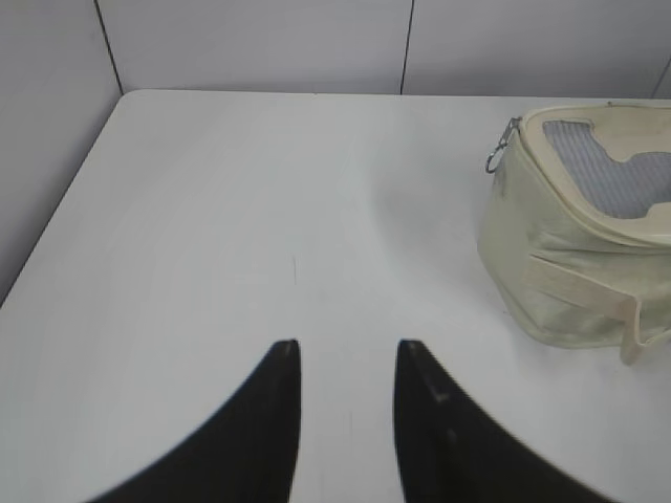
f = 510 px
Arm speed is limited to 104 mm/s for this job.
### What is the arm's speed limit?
The arm's speed limit is 104 mm/s.

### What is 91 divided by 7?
91 divided by 7 is 13.

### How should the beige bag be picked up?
Gently pinch its fabric side

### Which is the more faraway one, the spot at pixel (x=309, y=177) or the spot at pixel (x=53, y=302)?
The spot at pixel (x=309, y=177)

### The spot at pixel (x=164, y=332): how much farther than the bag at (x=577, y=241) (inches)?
Approx. 3.1 inches

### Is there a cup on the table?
No, there is no cup in view.

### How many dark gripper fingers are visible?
Two fingers

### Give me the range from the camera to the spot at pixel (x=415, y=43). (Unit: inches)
Approx. 23.5 inches

